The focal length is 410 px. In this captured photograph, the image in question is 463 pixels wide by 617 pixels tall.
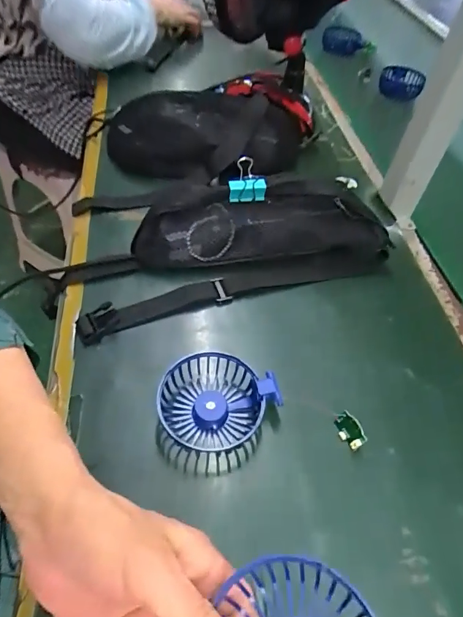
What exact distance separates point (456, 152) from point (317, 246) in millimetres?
274

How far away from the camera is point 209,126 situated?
572 mm

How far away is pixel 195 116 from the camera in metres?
0.555

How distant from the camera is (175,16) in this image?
881 mm

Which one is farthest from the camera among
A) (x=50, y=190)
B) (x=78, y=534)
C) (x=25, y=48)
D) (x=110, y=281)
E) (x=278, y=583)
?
(x=50, y=190)

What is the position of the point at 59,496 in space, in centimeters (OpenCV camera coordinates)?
(-8.9, 9.8, 21.4)

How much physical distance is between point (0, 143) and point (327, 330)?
0.968 metres

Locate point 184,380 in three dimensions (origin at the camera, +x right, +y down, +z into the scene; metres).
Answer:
(-0.044, 0.067, 0.380)

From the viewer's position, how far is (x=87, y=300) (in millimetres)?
458

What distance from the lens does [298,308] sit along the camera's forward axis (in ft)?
1.435

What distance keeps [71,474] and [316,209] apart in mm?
358

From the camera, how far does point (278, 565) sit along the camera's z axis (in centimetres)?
23.4

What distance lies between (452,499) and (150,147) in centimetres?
55.5

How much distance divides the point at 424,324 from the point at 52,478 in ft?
1.237

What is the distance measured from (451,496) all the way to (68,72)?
3.139 ft

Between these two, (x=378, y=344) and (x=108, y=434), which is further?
(x=378, y=344)

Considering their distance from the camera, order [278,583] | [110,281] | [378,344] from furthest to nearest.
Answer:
[110,281]
[378,344]
[278,583]

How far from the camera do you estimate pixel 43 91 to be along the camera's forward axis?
0.874m

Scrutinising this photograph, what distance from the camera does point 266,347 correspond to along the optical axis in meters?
0.407

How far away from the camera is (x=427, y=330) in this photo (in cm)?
43.2

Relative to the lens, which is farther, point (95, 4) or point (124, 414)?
point (95, 4)

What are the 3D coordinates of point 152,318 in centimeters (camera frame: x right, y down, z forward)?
(-8.2, 1.0, 42.6)

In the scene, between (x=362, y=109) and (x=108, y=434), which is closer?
(x=108, y=434)
